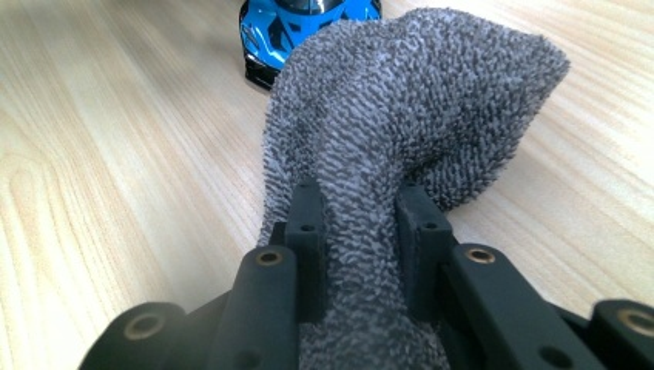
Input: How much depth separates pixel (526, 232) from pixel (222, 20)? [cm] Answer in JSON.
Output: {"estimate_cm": 7.0}
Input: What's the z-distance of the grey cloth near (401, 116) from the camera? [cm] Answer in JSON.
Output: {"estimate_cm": 8.2}
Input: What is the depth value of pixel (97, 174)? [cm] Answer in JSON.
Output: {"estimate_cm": 14.9}
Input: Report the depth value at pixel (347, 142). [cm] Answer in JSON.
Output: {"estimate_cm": 8.3}
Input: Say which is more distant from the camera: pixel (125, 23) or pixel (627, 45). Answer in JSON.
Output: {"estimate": "pixel (125, 23)"}
